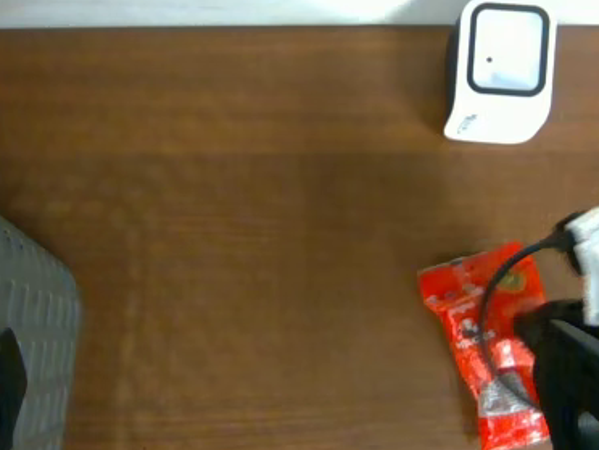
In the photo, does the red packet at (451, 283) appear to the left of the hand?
No.
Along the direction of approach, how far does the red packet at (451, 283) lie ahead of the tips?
0.309 meters.
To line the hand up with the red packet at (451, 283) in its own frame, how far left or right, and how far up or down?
0.152 meters right, then 0.229 meters down.
